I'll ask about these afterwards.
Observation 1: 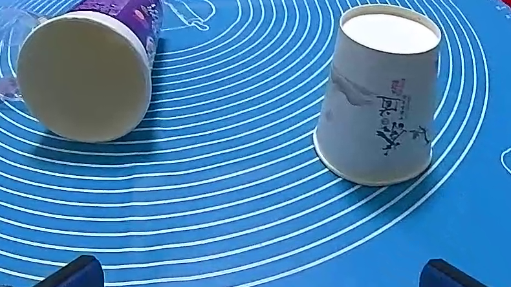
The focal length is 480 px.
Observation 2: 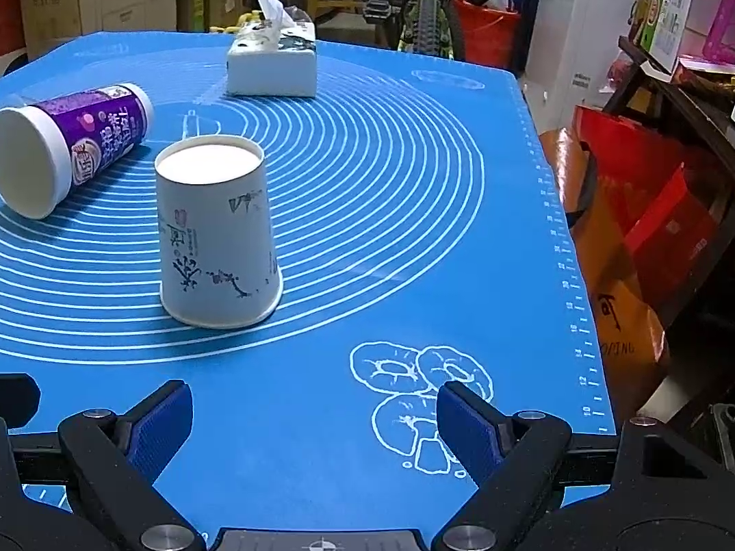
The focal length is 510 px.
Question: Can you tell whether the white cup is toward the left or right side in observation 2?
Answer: left

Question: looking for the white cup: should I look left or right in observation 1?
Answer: right

